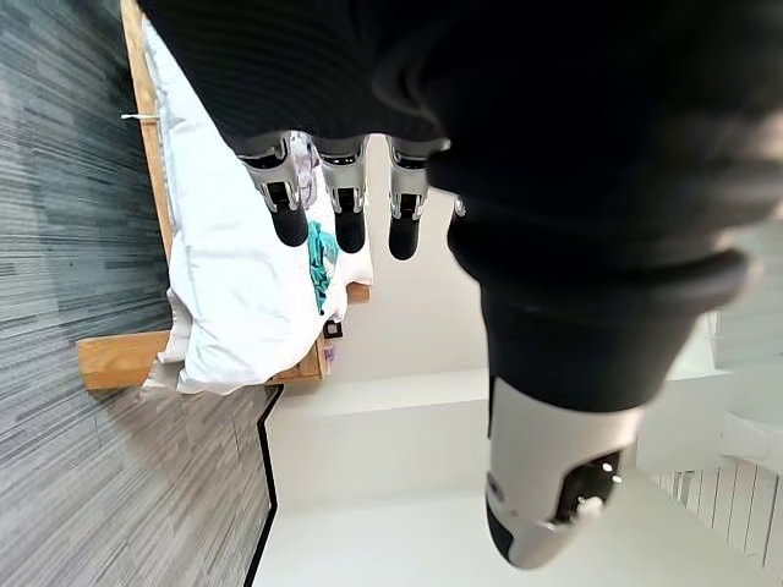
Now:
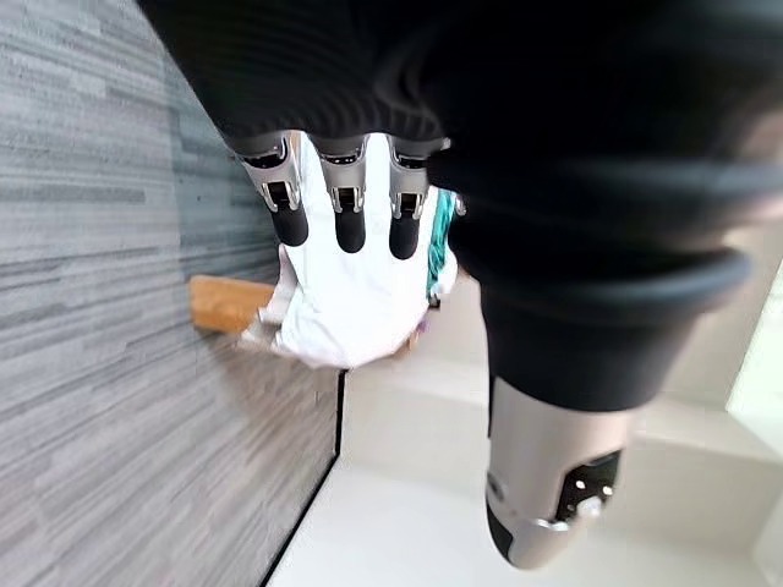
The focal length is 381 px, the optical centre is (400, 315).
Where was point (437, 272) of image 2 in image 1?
[324, 290]
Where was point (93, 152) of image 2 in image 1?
out of view
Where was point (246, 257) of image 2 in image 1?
[130, 316]
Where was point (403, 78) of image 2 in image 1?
on the gripper
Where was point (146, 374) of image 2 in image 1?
[44, 448]
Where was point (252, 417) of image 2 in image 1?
[170, 479]
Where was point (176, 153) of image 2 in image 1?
[42, 225]
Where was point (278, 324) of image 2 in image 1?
[180, 361]
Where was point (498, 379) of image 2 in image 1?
on the gripper
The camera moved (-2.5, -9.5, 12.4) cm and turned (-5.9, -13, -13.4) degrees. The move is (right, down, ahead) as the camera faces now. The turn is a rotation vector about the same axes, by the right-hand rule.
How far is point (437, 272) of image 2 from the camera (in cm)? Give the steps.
Match in image 1: (324, 290)
Lens distortion: small
With the camera's turn undone = (324, 290) rotated by (5.9, 13, 13.4) degrees = (423, 244)
Parallax in y = 244 − 272 = -28 px
Pixels from centre = 244 − 315 = -71 px
Depth = (focal length × move down − pixels from centre × move ahead) / parallax = (381 × (-9.5) − (-71) × 12.4) / (-28) = (-3619.5 − (-880.4)) / (-28) = -2739.1 / (-28) = 97.8 cm
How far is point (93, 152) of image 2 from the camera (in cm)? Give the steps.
Match in image 1: out of view, so can't triangulate
Estimated depth ≈ 63.1 cm
